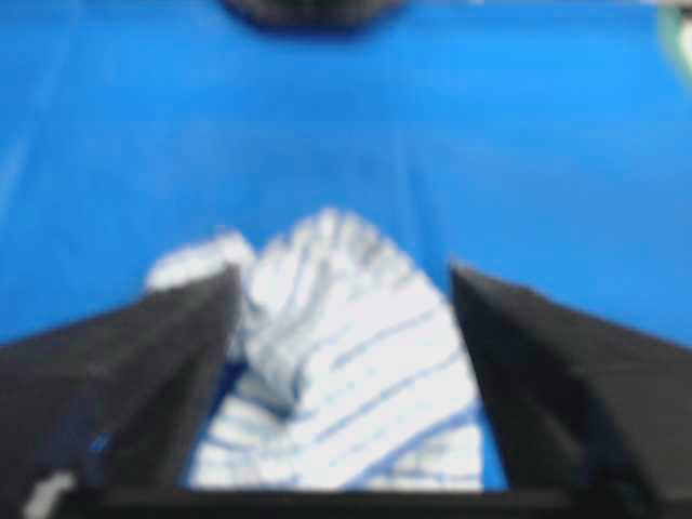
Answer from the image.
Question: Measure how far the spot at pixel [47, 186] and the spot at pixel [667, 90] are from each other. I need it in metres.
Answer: 0.486 m

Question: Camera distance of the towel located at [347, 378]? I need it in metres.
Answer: 0.343 m

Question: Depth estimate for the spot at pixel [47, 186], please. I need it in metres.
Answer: 0.463 m

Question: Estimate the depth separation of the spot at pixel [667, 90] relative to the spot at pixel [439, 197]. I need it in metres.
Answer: 0.096 m

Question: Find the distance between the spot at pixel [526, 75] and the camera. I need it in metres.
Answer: 0.570 m

